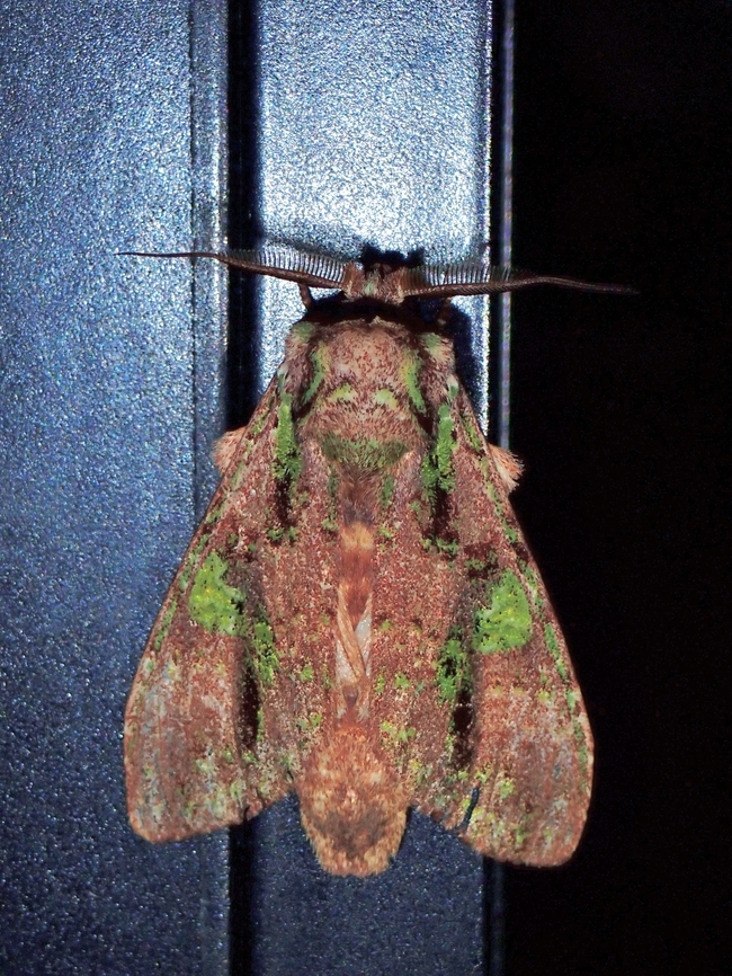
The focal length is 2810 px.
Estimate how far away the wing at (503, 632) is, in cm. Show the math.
Edge pixels: (463, 397), (446, 826)
True size ~ 2.3 cm
Size in the image = sqrt((463 - 446)**2 + (826 - 397)**2) = 429 px
Depth = focal length * true size / size in the image = 2810 * 2.3 / 429 = 15.1 cm
